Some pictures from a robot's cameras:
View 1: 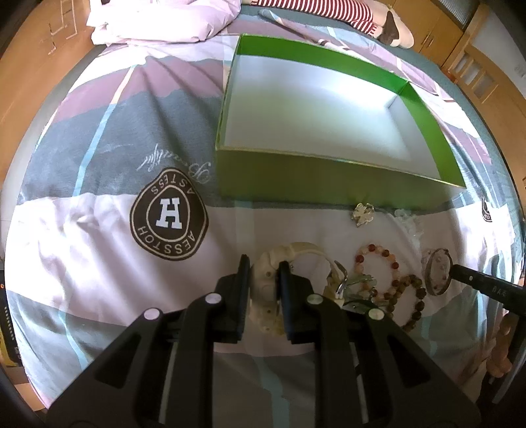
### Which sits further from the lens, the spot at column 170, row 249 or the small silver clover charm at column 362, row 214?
small silver clover charm at column 362, row 214

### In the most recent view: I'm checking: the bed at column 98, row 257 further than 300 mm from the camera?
No

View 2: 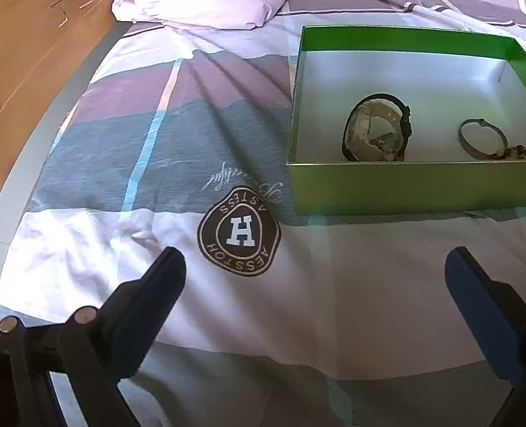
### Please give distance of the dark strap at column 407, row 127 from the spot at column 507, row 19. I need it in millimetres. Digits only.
474

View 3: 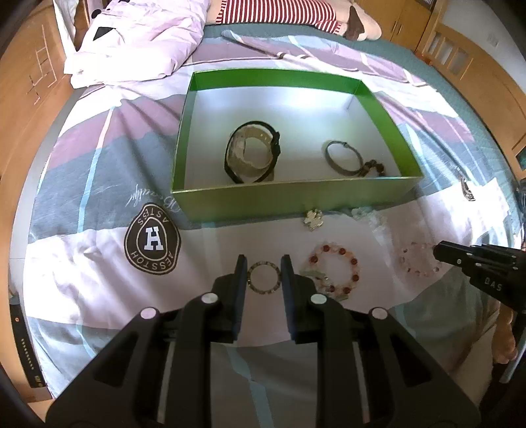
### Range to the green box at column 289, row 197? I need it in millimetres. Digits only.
187

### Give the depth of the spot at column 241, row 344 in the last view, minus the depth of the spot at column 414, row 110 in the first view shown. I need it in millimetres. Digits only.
-55

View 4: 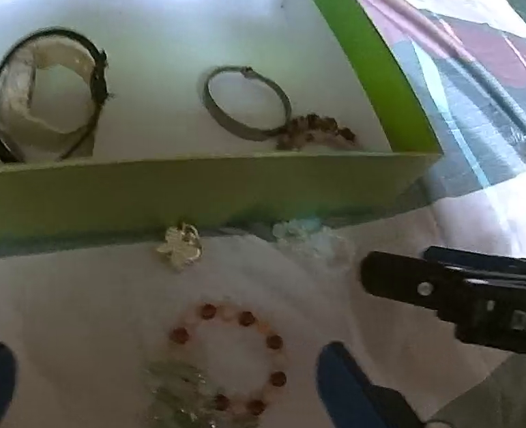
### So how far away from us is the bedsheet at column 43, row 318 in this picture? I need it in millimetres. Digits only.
171

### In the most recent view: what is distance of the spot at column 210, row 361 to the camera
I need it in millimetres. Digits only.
193

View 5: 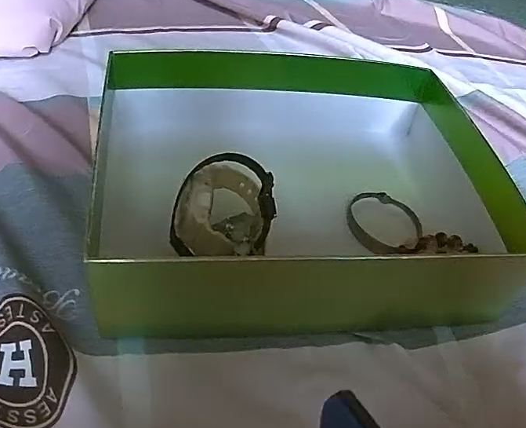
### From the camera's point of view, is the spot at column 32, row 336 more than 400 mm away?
No

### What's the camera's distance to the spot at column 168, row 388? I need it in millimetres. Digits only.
241

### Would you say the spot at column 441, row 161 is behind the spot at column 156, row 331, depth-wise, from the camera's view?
Yes

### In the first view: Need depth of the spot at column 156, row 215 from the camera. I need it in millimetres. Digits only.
164

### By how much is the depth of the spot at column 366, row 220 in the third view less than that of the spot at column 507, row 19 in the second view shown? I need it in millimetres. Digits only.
166

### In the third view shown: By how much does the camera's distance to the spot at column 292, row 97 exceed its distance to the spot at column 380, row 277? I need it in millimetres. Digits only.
92

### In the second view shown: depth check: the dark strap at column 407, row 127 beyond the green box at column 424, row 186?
Yes

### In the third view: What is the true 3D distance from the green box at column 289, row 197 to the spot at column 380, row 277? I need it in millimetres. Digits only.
151

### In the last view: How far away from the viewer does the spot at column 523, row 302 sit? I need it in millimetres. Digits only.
330

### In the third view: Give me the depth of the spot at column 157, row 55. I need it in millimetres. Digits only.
292

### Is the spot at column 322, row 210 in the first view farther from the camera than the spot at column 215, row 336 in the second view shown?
No

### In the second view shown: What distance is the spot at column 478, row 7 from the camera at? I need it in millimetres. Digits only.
435

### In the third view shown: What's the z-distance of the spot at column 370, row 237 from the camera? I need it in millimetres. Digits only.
226

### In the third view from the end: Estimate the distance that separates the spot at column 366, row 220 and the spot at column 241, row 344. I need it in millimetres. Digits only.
206

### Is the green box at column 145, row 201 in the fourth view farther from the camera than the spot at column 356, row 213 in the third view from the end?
No

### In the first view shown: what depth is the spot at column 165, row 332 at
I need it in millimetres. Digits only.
60

